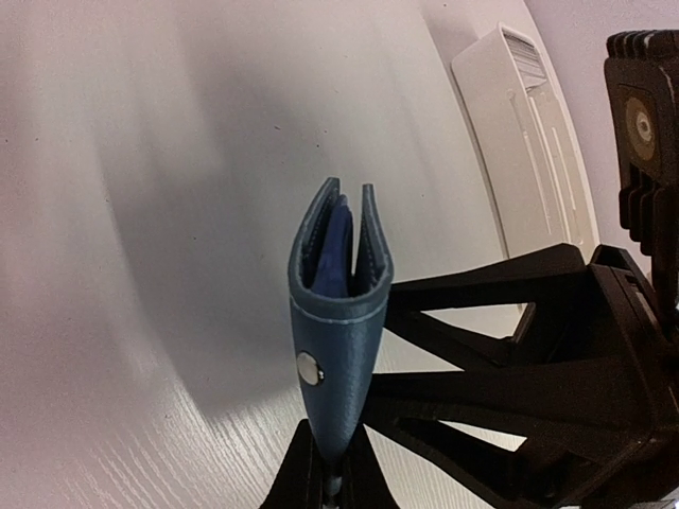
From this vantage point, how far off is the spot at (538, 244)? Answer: roughly 26.9 centimeters
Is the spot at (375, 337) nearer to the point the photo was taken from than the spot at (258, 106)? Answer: yep
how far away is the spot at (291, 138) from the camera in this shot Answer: roughly 18.2 centimeters
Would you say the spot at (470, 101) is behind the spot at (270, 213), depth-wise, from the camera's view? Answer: yep
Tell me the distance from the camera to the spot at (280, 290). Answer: roughly 17.1 centimeters
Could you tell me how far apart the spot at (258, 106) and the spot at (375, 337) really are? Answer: roughly 14.7 centimeters
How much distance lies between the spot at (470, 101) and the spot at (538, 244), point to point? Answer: roughly 13.4 centimeters
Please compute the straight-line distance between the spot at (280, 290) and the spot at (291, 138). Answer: roughly 7.8 centimeters
